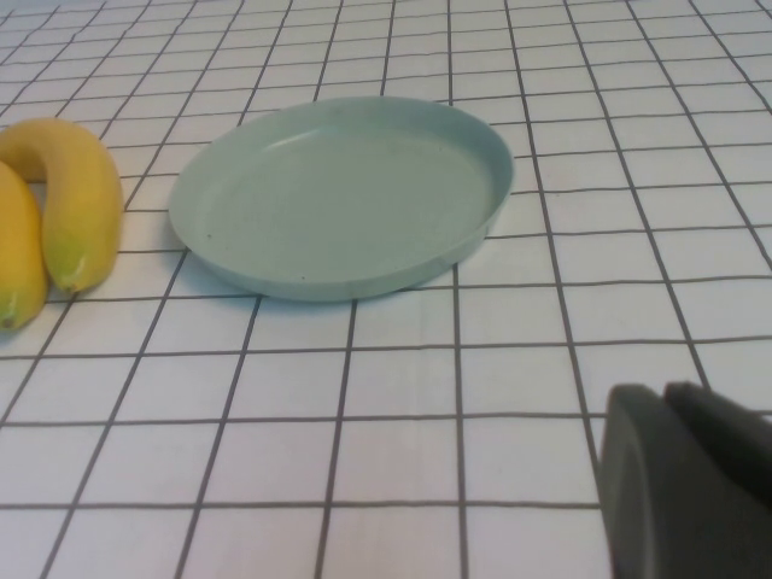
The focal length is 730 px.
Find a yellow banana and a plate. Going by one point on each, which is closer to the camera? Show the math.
Yellow banana: pixel (22, 272), depth: about 33.8 cm
Plate: pixel (333, 199), depth: about 41.7 cm
Comparison: 33.8 < 41.7
Closer to the camera: yellow banana
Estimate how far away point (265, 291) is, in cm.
35.2
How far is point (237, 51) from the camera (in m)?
0.614
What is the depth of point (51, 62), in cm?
62.9
